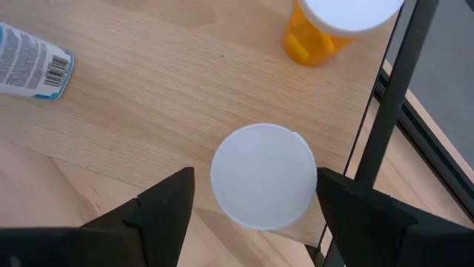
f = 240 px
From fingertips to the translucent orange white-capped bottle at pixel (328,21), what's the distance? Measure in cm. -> 7.2
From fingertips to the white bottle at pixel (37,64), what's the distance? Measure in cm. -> 14.4
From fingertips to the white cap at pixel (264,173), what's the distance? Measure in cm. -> 1.0
